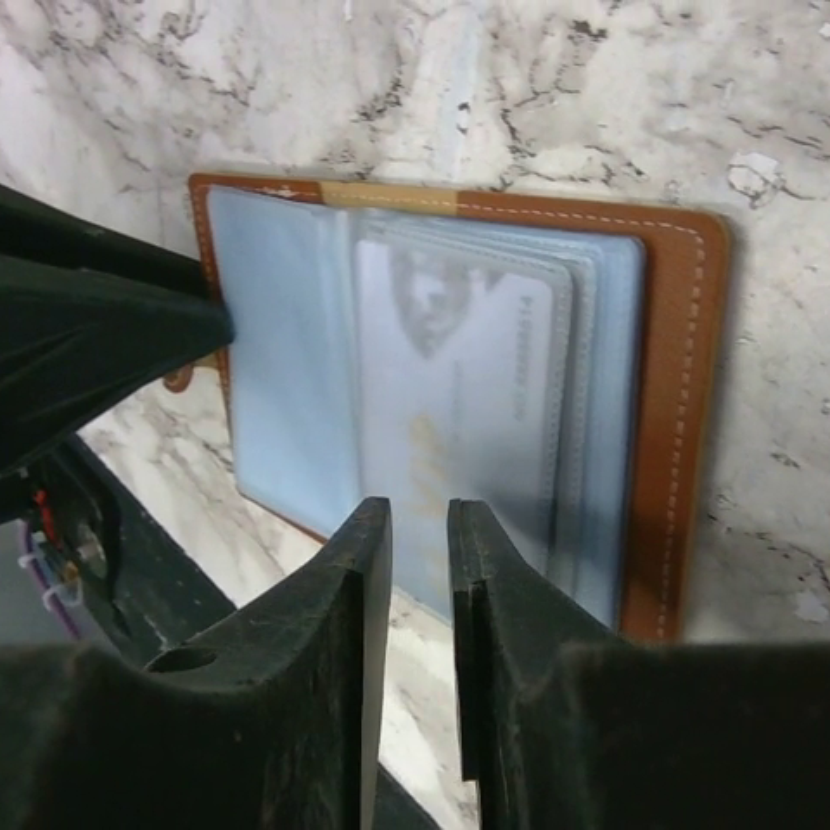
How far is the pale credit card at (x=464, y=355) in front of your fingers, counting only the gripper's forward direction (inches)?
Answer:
Around 1.2 in to go.
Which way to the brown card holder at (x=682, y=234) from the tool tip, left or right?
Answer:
Easy: right.
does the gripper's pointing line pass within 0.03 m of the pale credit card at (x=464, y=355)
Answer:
yes
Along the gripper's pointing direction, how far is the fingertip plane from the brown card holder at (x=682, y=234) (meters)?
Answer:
0.021 m along the approach axis.
